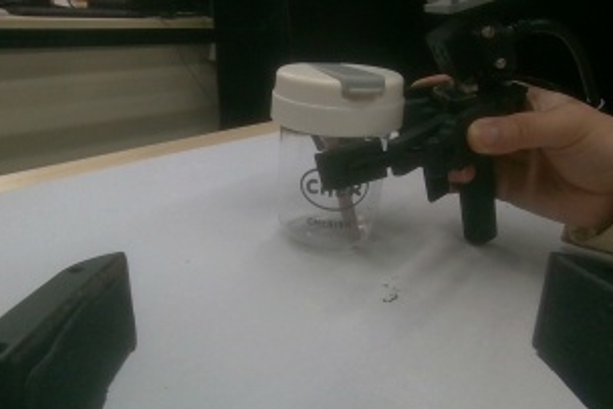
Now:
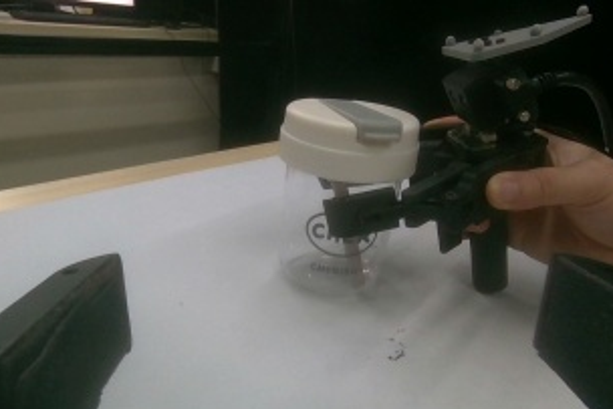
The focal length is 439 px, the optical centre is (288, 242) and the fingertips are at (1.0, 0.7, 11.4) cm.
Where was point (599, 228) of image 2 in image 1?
[578, 170]
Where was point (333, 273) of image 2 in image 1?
[328, 226]
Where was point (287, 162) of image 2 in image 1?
[280, 121]
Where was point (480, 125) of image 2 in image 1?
[461, 76]
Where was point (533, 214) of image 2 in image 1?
[517, 165]
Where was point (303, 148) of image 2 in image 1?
[293, 107]
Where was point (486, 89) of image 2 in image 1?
[465, 41]
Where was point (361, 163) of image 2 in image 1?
[348, 117]
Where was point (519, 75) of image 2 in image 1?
[494, 23]
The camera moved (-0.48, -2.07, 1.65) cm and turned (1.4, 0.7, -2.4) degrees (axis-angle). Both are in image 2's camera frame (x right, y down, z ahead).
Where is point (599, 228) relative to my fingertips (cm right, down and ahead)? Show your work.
Same point in image 1: (578, 170)
Lens distortion: small
Without the rotation = (578, 170) rotated by (-1.4, -0.7, 2.4) degrees = (572, 193)
Parallax in y = 193 - 228 = -35 px
Pixels from centre = 193 - 242 = -49 px
Depth = (focal length * move down - pixels from centre * move ahead) / parallax = (439 * (-2.07) - (-49) * 1.65) / (-35) = (-908.73 - (-80.85)) / (-35) = -827.88 / (-35) = 23.7 cm
Right of the camera: about 17.0 cm
Down from the camera: about -0.7 cm
Offset = (right, down, depth) - fingertips = (17.0, -0.7, 23.7) - (1.0, 0.7, 11.4) = (16.0, -1.4, 12.3) cm
Would closing now pinch that exact spot? no
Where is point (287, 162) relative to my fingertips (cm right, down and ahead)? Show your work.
Same point in image 1: (280, 121)
Lens distortion: small
Without the rotation = (280, 121) rotated by (-1.4, -0.7, 2.4) degrees = (280, 132)
Parallax in y = 132 - 162 = -30 px
Pixels from centre = 132 - 242 = -110 px
Depth = (focal length * move down - pixels from centre * move ahead) / parallax = (439 * (-2.07) - (-110) * 1.65) / (-30) = (-908.73 - (-181.5)) / (-30) = -727.23 / (-30) = 24.2 cm
Right of the camera = (x - centre x) * depth / focal length = (287 - 288) * 24.2 / 439 = -0.1 cm
Down from the camera = (y - centre y) * depth / focal length = (162 - 242) * 24.2 / 439 = -4.4 cm
Offset = (right, down, depth) - fingertips = (-0.1, -4.4, 24.2) - (1.0, 0.7, 11.4) = (-1.1, -5.1, 12.8) cm
Would closing now pinch that exact spot? no
